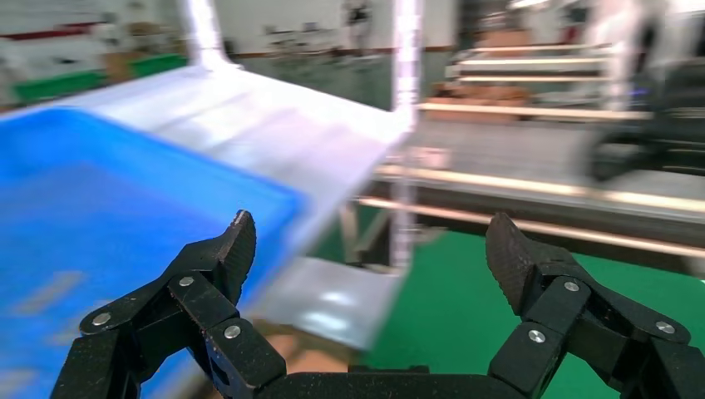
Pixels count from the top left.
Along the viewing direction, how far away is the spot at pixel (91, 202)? 0.386 meters from the camera.
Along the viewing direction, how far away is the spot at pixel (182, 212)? 0.381 meters from the camera.
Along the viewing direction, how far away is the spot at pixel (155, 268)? 0.318 meters from the camera.
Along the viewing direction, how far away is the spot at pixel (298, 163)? 0.527 meters from the camera.
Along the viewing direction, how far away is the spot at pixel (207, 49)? 0.731 meters from the camera.
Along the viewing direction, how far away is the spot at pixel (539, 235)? 0.880 meters from the camera.
